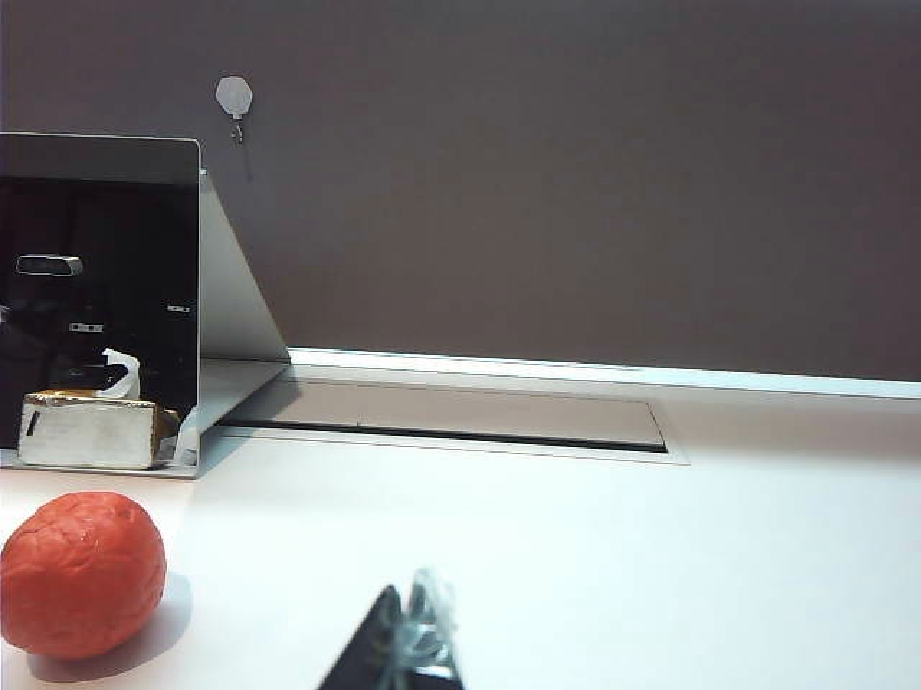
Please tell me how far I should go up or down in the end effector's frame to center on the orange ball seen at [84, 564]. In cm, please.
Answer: Down 14.9 cm
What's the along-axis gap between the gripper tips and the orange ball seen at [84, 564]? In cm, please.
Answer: 12.7 cm
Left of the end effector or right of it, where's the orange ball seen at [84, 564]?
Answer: Left
